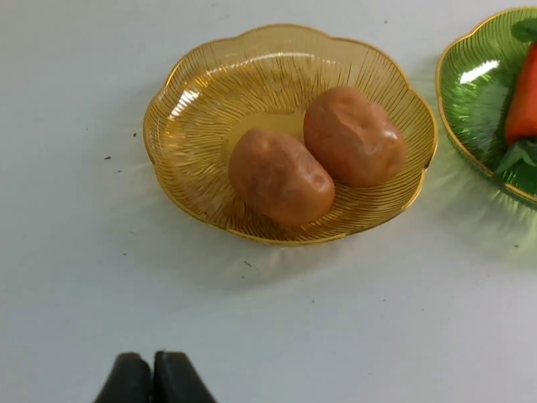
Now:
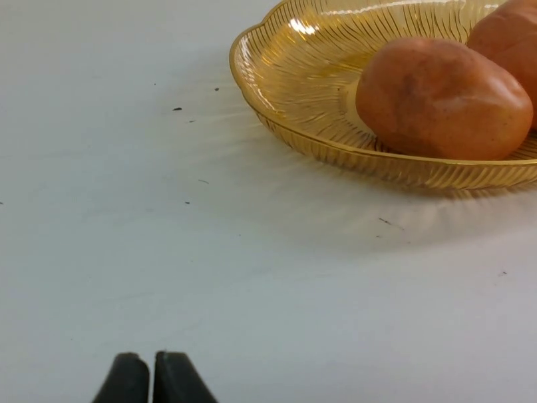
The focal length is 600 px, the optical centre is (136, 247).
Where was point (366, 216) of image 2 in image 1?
[237, 261]
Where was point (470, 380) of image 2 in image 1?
[285, 379]
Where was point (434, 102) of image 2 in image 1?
[275, 192]
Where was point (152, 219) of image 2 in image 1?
[101, 270]
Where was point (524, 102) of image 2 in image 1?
[327, 187]
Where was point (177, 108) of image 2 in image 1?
[107, 157]
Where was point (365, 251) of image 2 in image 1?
[235, 290]
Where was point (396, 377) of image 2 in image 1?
[247, 380]
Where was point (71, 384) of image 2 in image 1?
[68, 402]
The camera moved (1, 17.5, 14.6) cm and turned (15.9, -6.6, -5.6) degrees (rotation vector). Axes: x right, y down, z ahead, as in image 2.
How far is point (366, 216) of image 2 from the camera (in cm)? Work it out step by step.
Same point in image 1: (237, 261)
Lens distortion: small
Corrected for the turn = (237, 261) rotated by (-15.9, 6.6, 5.6) degrees = (307, 450)
Parallax in y = 450 − 216 = 234 px
Pixels from centre = 450 − 247 = 203 px
Depth = (focal length × move down − pixels from centre × move ahead) / parallax = (600 × 17.5 − 203 × 14.6) / 234 = (10500 − 2963.8) / 234 = 7536.2 / 234 = 32.2 cm
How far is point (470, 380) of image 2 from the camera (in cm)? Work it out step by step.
Same point in image 1: (285, 379)
Lens distortion: small
Corrected for the turn = (285, 379) rotated by (-15.9, 6.6, 5.6) degrees = (358, 600)
Parallax in y = 600 − 380 = 220 px
Pixels from centre = 600 − 247 = 353 px
Depth = (focal length × move down − pixels from centre × move ahead) / parallax = (600 × 17.5 − 353 × 14.6) / 220 = (10500 − 5153.8) / 220 = 5346.2 / 220 = 24.3 cm
